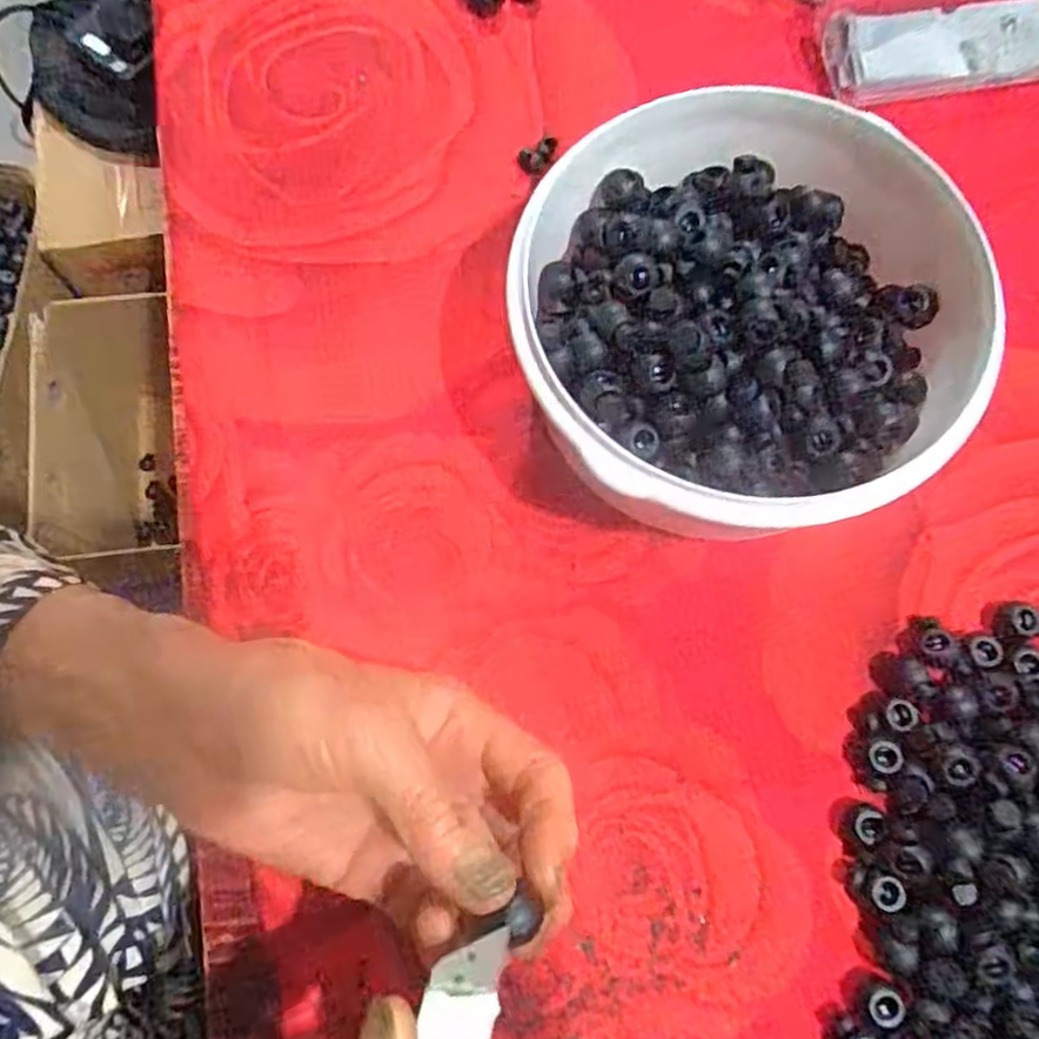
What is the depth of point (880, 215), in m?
0.263
